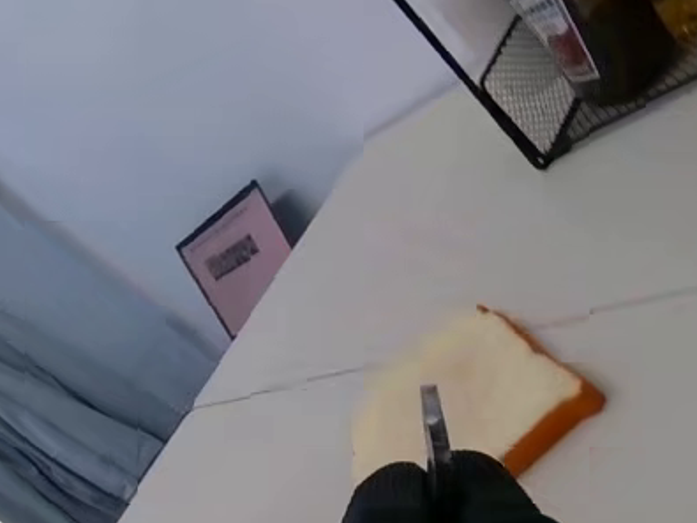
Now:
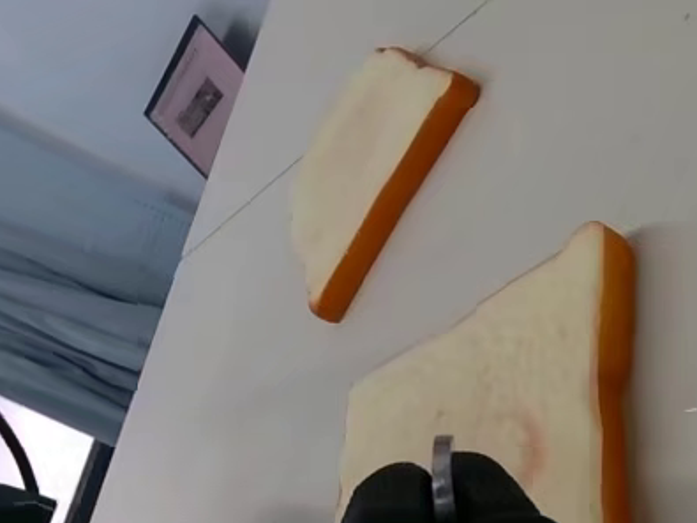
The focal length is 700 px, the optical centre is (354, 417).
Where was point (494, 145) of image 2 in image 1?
[626, 471]
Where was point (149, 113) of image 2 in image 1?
[180, 248]
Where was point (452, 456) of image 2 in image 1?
on the gripper
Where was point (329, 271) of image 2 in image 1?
out of view
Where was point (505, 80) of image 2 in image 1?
[638, 403]
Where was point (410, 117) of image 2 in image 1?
[524, 402]
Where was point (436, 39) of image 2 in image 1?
[545, 320]
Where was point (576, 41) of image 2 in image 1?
out of view
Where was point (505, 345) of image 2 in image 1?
out of view
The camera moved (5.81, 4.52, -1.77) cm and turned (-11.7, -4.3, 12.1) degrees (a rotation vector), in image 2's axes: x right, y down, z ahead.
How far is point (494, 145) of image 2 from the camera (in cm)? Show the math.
In image 1: (626, 471)
Lens distortion: small
Corrected for the turn = (626, 471) rotated by (11.7, 4.3, -12.1) degrees = (683, 261)
Parallax in x = 683 − 494 = 189 px
Pixels from centre = 683 − 354 = 329 px
Depth = (focal length × move right − pixels from centre × move ahead) ÷ parallax = (700 × 5.81 − 329 × (-1.77)) ÷ 189 = (4067 − (-582.33)) ÷ 189 = 4649.33 ÷ 189 = 24.6 cm
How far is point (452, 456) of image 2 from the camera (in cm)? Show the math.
In image 1: it moves with the camera, so can't triangulate
Depth by eye ≈ 9.2 cm
